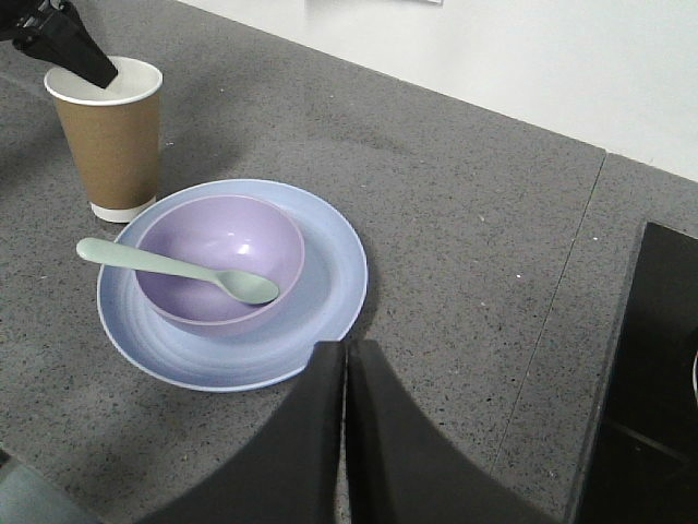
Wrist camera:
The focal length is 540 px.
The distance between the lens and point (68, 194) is 53.7 centimetres.
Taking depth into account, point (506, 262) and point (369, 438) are 45.7 centimetres apart.
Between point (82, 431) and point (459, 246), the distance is 35.0 centimetres.
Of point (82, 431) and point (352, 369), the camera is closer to point (352, 369).
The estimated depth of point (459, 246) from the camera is 52.3 centimetres.
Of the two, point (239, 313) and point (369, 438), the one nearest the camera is point (369, 438).
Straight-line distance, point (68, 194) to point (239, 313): 23.3 centimetres.
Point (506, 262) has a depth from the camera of 51.3 centimetres.
